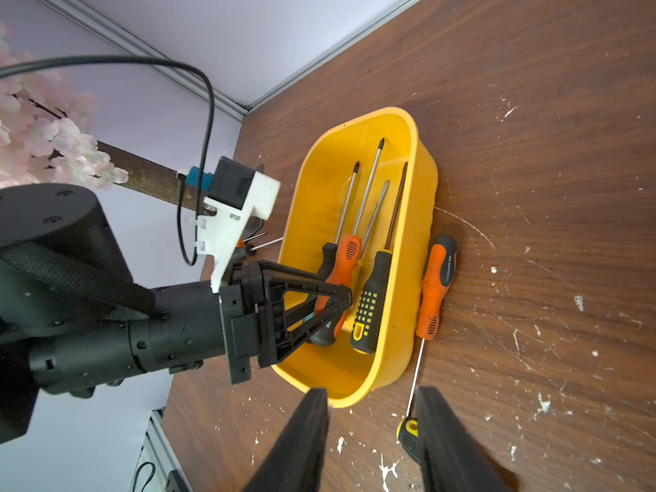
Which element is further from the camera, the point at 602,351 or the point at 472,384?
the point at 472,384

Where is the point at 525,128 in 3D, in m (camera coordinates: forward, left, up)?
(0.220, -0.171, 0.094)

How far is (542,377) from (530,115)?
7.77 inches

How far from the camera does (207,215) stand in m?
0.241

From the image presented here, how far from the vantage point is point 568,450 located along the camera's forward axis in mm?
153

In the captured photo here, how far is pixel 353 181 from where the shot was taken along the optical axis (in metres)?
0.349

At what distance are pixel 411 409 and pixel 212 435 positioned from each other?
398 millimetres

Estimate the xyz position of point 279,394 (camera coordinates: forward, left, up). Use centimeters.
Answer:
(37.6, 6.2, -18.5)

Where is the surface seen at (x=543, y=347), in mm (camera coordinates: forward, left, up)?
(175, -150, -66)

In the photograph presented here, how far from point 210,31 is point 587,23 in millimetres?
610

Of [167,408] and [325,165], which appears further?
[167,408]

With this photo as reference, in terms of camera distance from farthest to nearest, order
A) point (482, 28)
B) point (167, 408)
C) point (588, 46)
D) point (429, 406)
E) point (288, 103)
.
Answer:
point (167, 408)
point (288, 103)
point (482, 28)
point (588, 46)
point (429, 406)

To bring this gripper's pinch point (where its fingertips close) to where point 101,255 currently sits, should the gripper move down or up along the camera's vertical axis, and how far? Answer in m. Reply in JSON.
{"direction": "up", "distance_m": 0.046}

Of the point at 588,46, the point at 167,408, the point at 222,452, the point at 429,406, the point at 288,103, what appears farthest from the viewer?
the point at 167,408

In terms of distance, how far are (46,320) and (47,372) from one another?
0.038 metres

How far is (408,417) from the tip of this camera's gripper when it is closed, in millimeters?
154

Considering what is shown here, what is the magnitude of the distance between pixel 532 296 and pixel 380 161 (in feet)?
0.681

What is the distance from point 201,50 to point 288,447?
2.459 ft

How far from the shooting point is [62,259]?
0.156 meters

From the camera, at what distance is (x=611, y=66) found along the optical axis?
0.184 metres

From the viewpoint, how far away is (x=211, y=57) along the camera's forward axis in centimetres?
63.7

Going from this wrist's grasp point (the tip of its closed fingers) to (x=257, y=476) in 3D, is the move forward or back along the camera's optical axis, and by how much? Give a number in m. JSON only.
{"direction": "back", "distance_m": 0.032}

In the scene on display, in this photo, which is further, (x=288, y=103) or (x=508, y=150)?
(x=288, y=103)

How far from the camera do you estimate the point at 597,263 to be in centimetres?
16.3

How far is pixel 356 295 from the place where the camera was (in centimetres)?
31.0

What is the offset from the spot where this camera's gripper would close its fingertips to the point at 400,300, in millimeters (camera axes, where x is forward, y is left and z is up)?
(114, -45, 12)

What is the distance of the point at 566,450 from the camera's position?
0.504 ft
